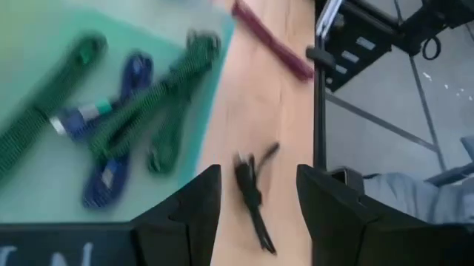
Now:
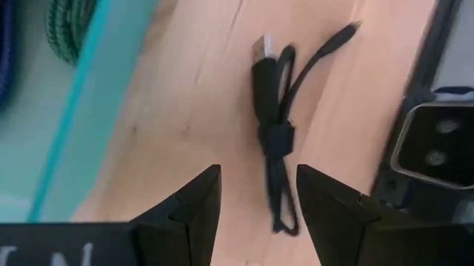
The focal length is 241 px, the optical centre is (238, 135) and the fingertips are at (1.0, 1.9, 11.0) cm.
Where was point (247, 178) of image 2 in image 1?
[239, 225]
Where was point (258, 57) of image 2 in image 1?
[237, 163]
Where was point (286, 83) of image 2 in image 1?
[252, 171]
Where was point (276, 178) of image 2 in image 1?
[256, 219]
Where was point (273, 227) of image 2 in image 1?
[261, 245]
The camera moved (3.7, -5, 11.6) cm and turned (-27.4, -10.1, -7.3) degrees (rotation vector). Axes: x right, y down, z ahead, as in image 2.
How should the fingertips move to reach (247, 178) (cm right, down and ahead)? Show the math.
Same point in image 1: (239, 225)
Lens distortion: small
Without the rotation = (239, 225) rotated by (27.4, 10.1, 7.3) degrees = (278, 108)
Disparity in y = 108 − 178 = -70 px
Pixels from centre = 108 − 135 = -27 px
Depth = (focal length × move down − pixels from centre × move ahead) ÷ disparity = (241 × (-5) − (-27) × 11.6) ÷ (-70) = (-1205 − (-313.2)) ÷ (-70) = -891.8 ÷ (-70) = 12.7 cm
Right of the camera = (x − centre x) × depth ÷ focal length = (247 − 238) × 12.7 ÷ 241 = 0.5 cm
Down from the camera = (y − centre y) × depth ÷ focal length = (178 − 135) × 12.7 ÷ 241 = 2.3 cm
Offset = (right, down, depth) − fingertips = (0.5, 2.3, 12.7) − (1.0, 1.9, 11.0) = (-0.5, 0.4, 1.7) cm
Would closing now pinch that exact spot? no
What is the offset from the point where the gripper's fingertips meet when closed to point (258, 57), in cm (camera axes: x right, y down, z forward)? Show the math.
Same point in image 1: (237, 163)
Lens distortion: small
Without the rotation = (237, 163) rotated by (27.4, 10.1, 7.3) degrees = (286, 46)
Disparity in x = 286 − 258 = 28 px
Pixels from centre = 286 − 238 = 48 px
Depth = (focal length × move right − pixels from centre × move ahead) ÷ disparity = (241 × 3.7 − 48 × 11.6) ÷ 28 = (891.7 − 556.8) ÷ 28 = 334.9 ÷ 28 = 12.0 cm
Right of the camera = (x − centre x) × depth ÷ focal length = (258 − 238) × 12.0 ÷ 241 = 1.0 cm
Down from the camera = (y − centre y) × depth ÷ focal length = (57 − 135) × 12.0 ÷ 241 = -3.9 cm
Offset = (right, down, depth) − fingertips = (1.0, -3.9, 12.0) − (1.0, 1.9, 11.0) = (0.0, -5.8, 1.0) cm
Would closing now pinch that exact spot? no
